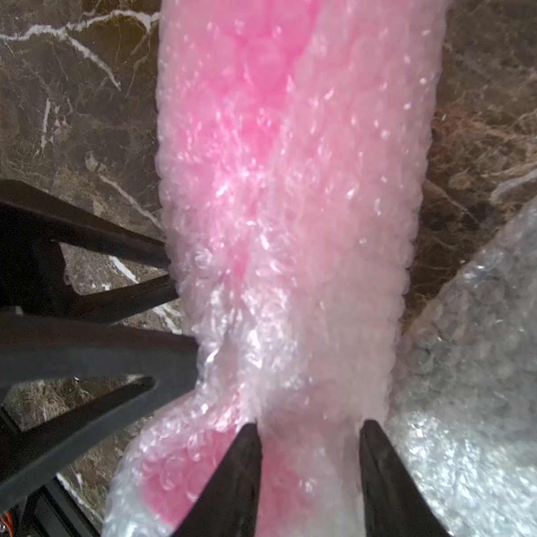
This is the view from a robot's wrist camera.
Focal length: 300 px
Question: How far forward, along the gripper's axis, is the bubble wrap tube @ (240, 99) from the tips of the jaws? Measure in meters. Format: JSON
Answer: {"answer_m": 0.030}

Question: Compute the x-y correction (end-effector frame, no approach) needed to point the gripper at the bubble wrap tube @ (240, 99). Measure in meters. Format: JSON Positive means right and up.
Answer: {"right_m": -0.019, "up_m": 0.089}

